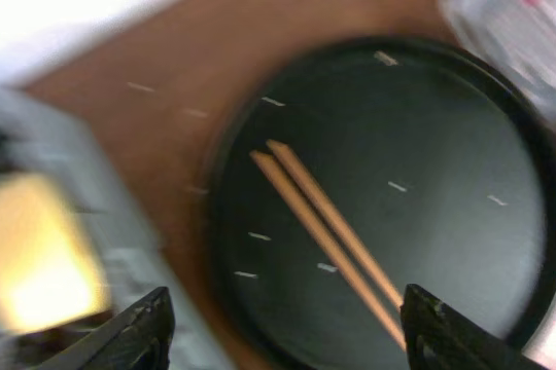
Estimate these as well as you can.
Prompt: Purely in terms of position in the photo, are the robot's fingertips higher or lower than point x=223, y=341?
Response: The robot's fingertips are higher in the photo.

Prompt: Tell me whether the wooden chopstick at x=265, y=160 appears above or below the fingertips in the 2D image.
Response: The wooden chopstick at x=265, y=160 appears above the fingertips in the 2D image.

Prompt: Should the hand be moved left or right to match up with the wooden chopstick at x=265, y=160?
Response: Confirmed: left.

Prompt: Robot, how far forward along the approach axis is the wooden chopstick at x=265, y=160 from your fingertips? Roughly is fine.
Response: 10 in ahead.

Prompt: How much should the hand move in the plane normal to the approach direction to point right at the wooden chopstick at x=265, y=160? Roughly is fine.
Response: It's 1 in left and 2 in down.

